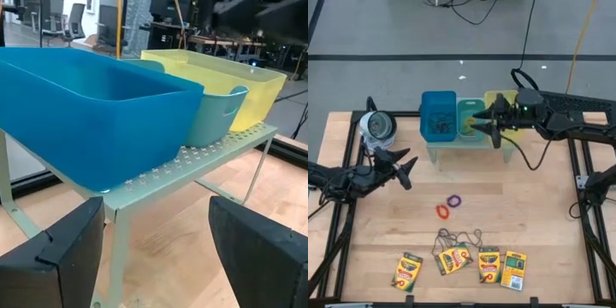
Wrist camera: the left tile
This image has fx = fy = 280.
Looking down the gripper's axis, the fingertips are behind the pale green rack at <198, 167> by 14.1 centimeters.
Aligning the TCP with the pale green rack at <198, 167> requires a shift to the right.
